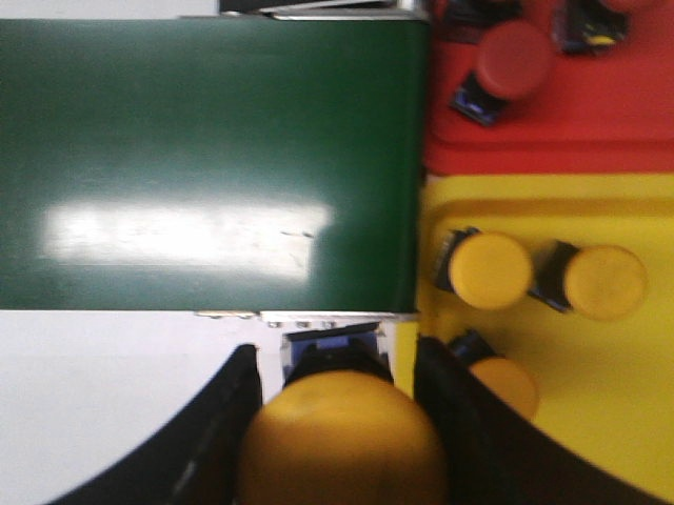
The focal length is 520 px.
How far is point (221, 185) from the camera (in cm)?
26.2
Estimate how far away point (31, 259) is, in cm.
26.5
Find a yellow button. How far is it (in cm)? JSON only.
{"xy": [490, 268], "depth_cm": 24.8}
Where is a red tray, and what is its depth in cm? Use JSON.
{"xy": [600, 116], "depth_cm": 32.3}
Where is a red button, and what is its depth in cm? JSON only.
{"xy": [513, 63], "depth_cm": 25.0}
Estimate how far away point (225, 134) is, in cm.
26.2
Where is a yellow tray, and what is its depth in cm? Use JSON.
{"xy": [605, 374], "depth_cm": 32.3}
